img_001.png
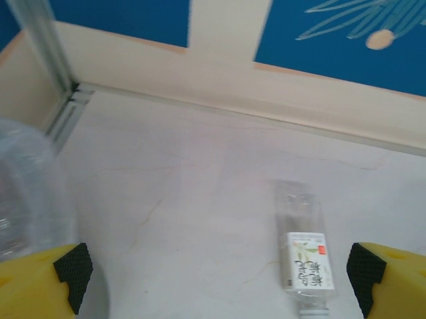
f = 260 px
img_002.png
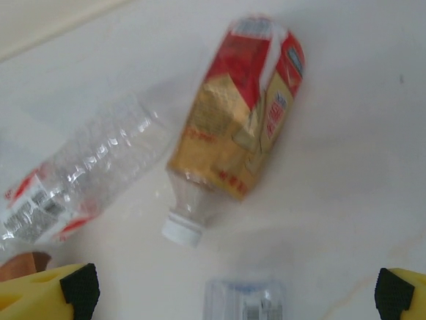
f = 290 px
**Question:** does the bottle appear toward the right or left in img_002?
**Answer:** left

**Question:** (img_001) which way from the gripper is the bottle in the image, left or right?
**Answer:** right

